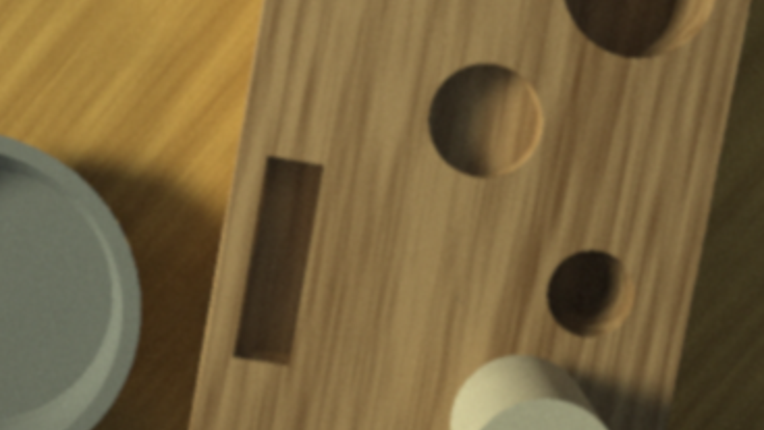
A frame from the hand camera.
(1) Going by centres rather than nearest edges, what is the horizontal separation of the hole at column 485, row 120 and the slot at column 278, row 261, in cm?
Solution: Around 6.3 centimeters
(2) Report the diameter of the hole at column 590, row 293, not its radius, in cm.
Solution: Around 2.3 centimeters
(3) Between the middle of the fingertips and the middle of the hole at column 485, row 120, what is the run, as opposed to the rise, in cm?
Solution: Around 4.3 centimeters
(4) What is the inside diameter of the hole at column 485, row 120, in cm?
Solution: Around 2.9 centimeters
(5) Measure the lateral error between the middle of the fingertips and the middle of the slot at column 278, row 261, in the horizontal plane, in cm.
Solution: Around 4.3 centimeters
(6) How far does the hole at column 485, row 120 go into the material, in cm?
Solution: Around 0.9 centimeters
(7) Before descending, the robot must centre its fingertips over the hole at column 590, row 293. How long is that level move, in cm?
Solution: Around 3.8 centimeters
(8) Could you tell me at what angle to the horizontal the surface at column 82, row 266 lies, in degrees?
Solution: Around 0°
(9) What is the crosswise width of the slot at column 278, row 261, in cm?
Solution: Around 1.5 centimeters
